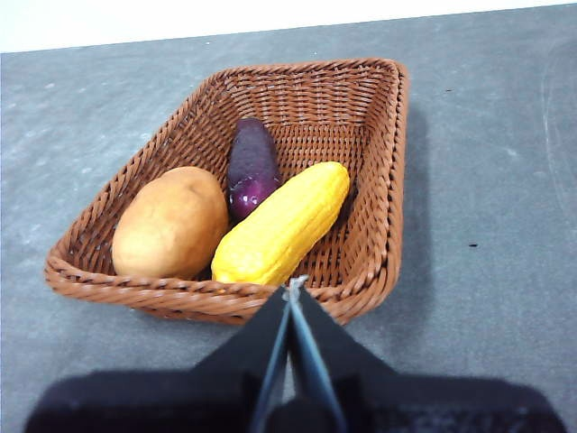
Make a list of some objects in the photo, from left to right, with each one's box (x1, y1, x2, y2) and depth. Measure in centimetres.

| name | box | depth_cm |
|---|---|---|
| brown wicker basket | [45, 58, 408, 324] | 39.5 |
| yellow corn cob | [212, 161, 350, 285] | 22.6 |
| purple eggplant | [227, 117, 280, 221] | 28.3 |

